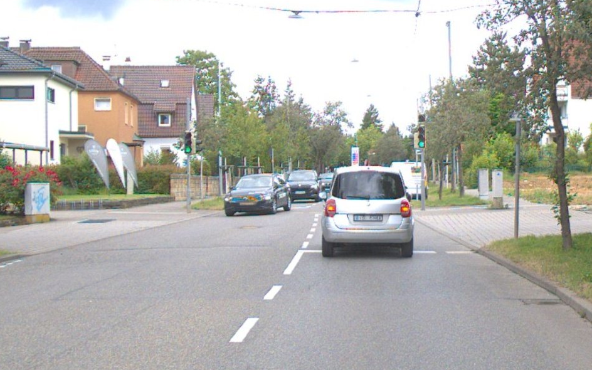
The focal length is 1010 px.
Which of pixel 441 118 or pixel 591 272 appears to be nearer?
pixel 591 272

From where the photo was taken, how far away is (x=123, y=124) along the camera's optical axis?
73.7 metres

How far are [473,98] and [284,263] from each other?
3345cm

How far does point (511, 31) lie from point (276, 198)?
22.8 metres

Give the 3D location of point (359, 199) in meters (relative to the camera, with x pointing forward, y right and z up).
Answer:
(17.38, 1.10, -0.23)

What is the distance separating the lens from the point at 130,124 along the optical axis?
77.1 meters

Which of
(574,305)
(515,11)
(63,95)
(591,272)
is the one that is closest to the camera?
(574,305)

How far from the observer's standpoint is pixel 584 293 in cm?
1160

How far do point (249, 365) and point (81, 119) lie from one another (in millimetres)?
66042

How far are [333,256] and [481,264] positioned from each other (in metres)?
2.76

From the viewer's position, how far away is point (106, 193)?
51.6m

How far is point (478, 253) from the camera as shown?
18854mm

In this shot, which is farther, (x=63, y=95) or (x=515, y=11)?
(x=63, y=95)

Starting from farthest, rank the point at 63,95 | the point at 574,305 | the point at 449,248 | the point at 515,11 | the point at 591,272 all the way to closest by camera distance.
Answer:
the point at 63,95, the point at 449,248, the point at 515,11, the point at 591,272, the point at 574,305

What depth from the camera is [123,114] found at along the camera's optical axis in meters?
74.0

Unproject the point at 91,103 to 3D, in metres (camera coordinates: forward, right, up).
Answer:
(72.28, -14.04, 5.37)

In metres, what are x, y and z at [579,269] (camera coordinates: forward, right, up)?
(13.50, 3.86, -1.10)

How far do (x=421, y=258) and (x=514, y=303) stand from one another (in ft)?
20.4

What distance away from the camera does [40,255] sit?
20979 mm

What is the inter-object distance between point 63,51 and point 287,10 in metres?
49.1

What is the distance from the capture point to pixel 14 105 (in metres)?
58.2

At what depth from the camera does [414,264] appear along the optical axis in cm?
1658

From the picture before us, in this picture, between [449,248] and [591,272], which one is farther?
[449,248]
